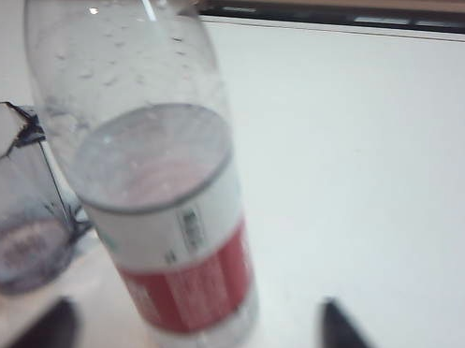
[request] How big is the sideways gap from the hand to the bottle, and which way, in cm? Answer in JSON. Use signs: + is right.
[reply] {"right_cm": -2.3}
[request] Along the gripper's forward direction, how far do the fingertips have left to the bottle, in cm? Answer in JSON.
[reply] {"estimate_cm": 4.9}
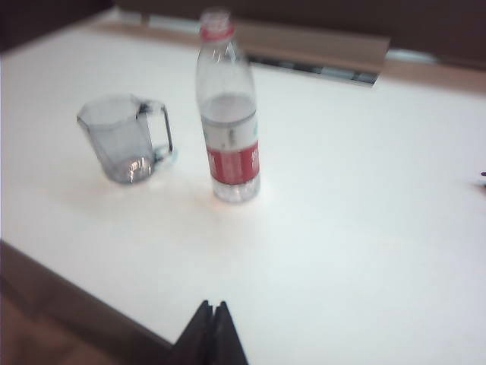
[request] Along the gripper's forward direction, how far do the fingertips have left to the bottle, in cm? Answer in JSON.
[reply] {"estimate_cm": 27.1}
